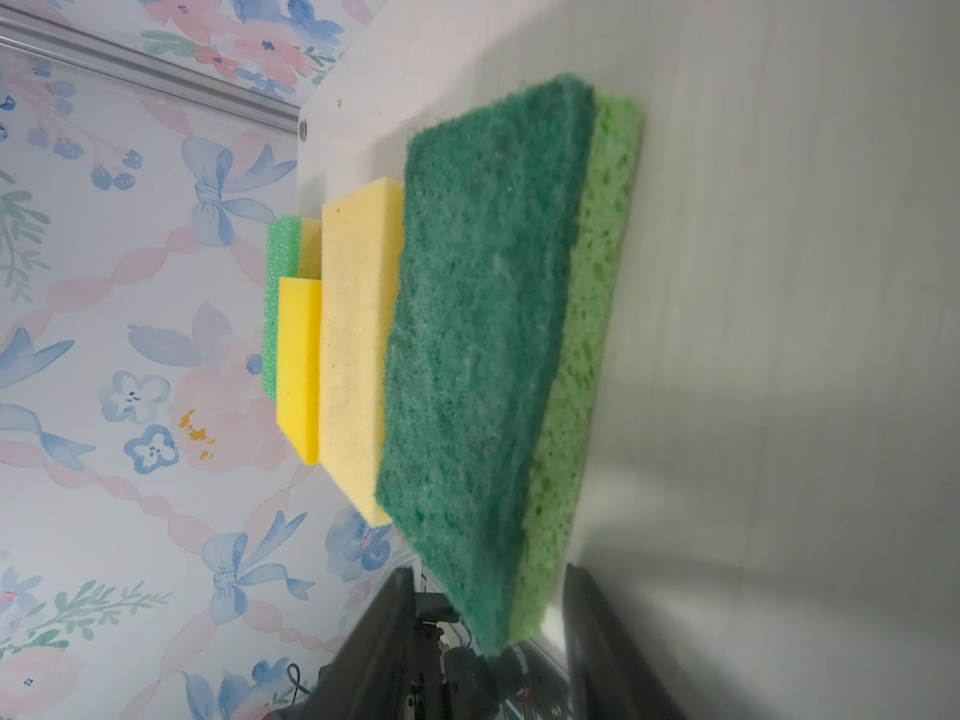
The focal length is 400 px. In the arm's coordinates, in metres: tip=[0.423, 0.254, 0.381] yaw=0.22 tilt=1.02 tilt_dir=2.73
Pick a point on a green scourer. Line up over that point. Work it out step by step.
Green scourer: at (285, 231)
Where the gripper would land: (540, 567)
Offset right in the picture ≈ -0.192 m
Offset up in the picture ≈ 0.134 m
Picture right, in the arm's axes = (cos(yaw), sin(yaw)) = (cos(0.22), sin(0.22)) = (0.976, 0.218)
Picture up, in the arm's axes = (-sin(yaw), cos(yaw)) = (-0.218, 0.976)
Move = offset right · picture right + offset up · picture up = -0.192 · (0.976, 0.218) + 0.134 · (-0.218, 0.976) = (-0.217, 0.089) m
Target = tip + move = (0.423, 0.254) + (-0.217, 0.089) = (0.206, 0.343) m
Length of the move = √((-0.217)² + 0.089²) = 0.235 m
Lined up to begin with (within 0.02 m)? 0.235 ≥ 0.02, so no
